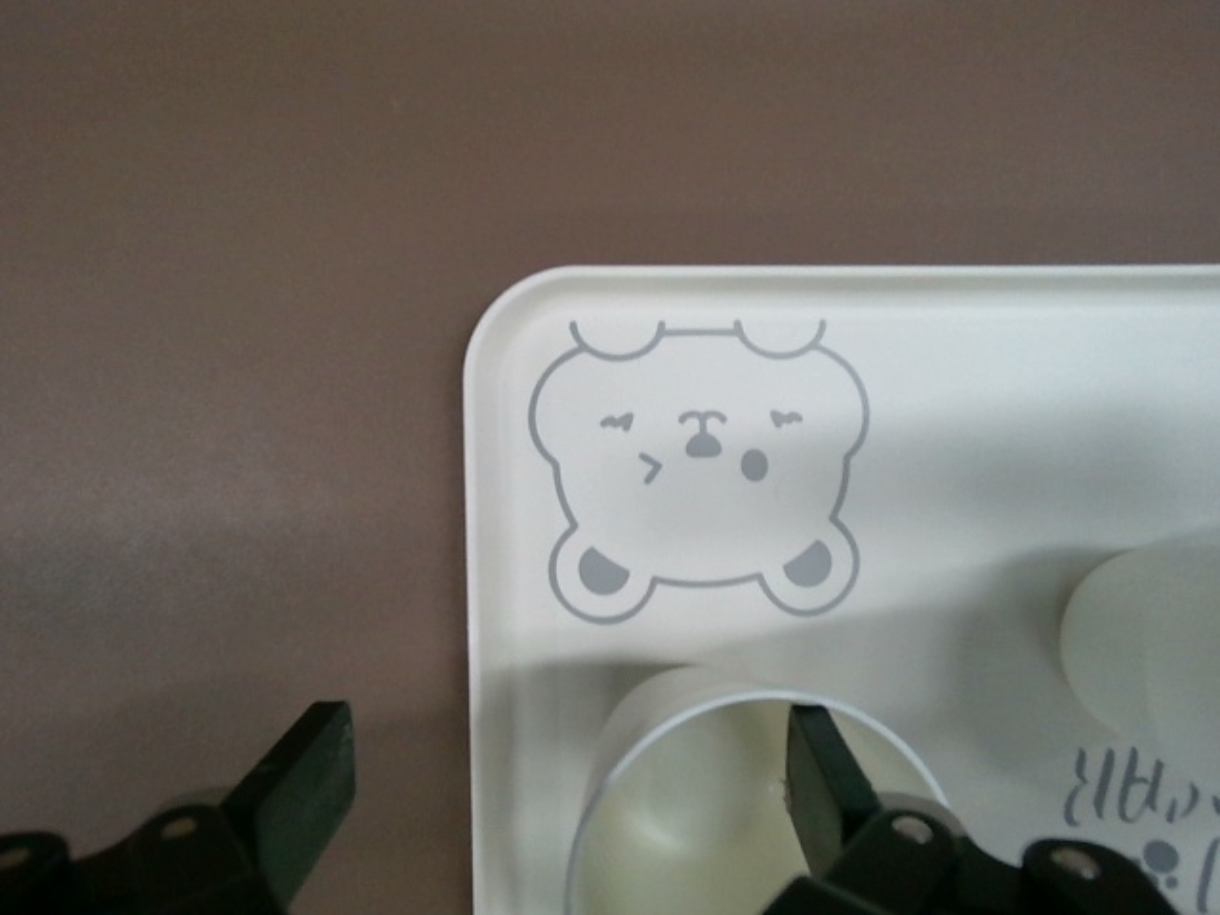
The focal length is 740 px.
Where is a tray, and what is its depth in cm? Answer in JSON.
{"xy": [835, 481], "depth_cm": 22.4}
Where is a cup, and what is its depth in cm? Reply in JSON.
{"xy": [683, 830], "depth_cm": 21.4}
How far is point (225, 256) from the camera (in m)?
0.220
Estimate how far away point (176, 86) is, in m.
0.221
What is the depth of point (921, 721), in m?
0.224
